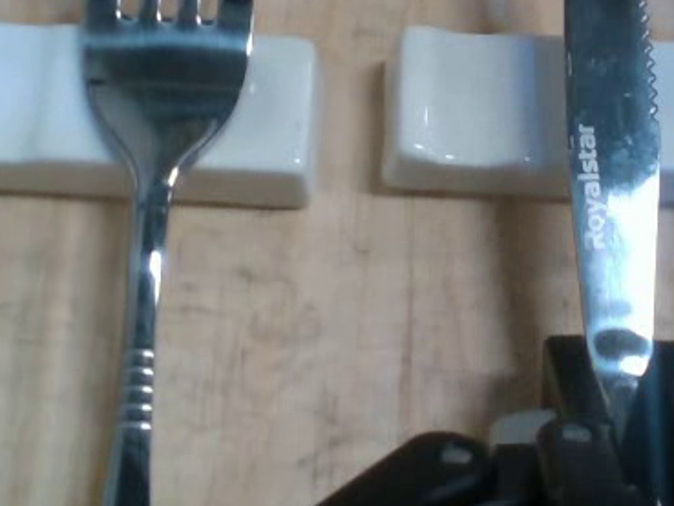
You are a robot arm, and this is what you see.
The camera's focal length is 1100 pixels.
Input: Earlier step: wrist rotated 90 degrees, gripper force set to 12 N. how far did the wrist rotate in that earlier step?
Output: 90 degrees
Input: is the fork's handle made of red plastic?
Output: No, it's shiny metal
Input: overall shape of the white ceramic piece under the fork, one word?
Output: Rectangular
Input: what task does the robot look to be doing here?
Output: Handling or setting out cutlery
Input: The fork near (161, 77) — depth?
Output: ~21.9 centimeters
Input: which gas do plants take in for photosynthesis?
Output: Carbon dioxide
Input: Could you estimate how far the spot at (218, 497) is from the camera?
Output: ~21.4 centimeters
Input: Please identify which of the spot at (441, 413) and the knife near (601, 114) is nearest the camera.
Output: the knife near (601, 114)
